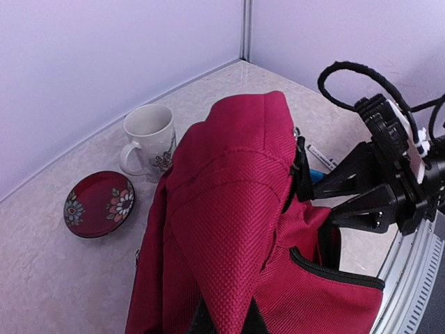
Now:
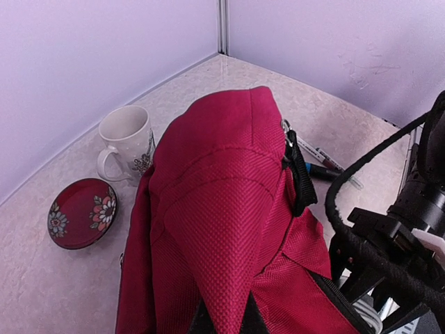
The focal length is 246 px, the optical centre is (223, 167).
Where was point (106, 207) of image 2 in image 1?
[123, 199]
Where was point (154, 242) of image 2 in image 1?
on the gripper
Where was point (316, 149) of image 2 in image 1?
[330, 160]
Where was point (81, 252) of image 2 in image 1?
[95, 242]
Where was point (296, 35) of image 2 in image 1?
[317, 47]
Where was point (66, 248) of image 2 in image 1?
[80, 236]
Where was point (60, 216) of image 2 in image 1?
[77, 205]
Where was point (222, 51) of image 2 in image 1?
[243, 58]
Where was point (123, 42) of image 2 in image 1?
[149, 42]
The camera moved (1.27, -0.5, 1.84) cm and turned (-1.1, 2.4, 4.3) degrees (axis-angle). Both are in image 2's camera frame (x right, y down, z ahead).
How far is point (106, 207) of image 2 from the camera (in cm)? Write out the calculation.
In image 1: (123, 199)
Lens distortion: too large to triangulate
Depth by eye ~ 42.7 cm
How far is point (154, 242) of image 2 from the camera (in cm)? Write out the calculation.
In image 1: it moves with the camera, so can't triangulate
Depth by eye ~ 10.8 cm
